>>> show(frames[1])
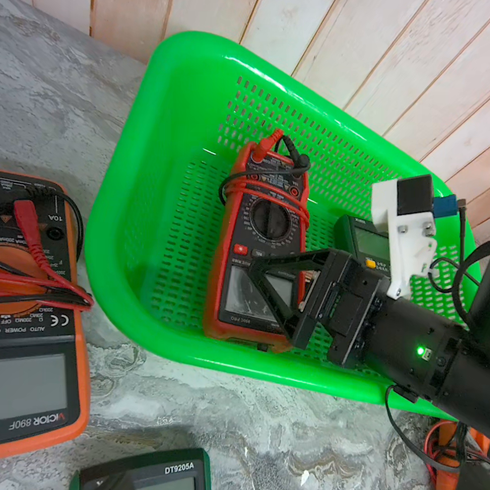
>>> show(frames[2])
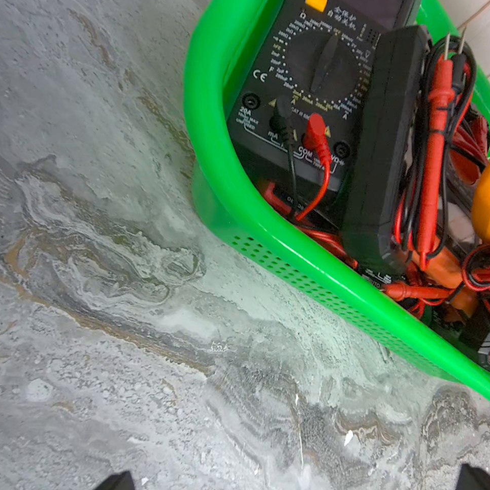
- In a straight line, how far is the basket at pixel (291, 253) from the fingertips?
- 0.086 m
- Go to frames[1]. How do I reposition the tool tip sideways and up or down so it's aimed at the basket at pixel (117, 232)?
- 0.104 m left / 0.026 m up
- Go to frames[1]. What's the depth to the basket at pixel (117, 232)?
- 0.200 m
